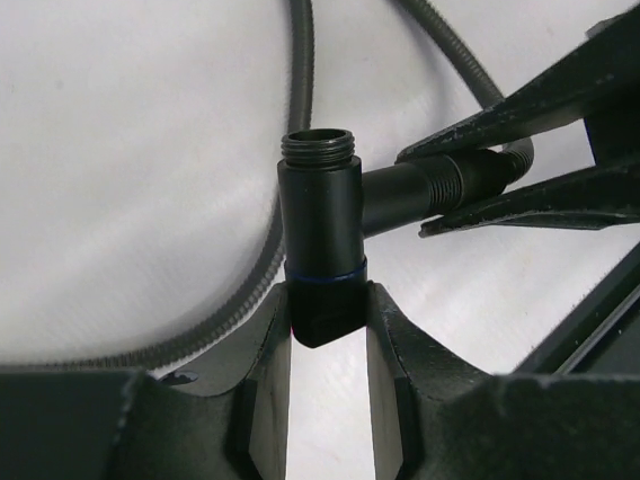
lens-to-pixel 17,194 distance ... 0.228 metres.
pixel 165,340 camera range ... 0.238 metres.
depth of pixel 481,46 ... 0.298 metres.
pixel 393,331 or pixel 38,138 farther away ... Pixel 38,138.
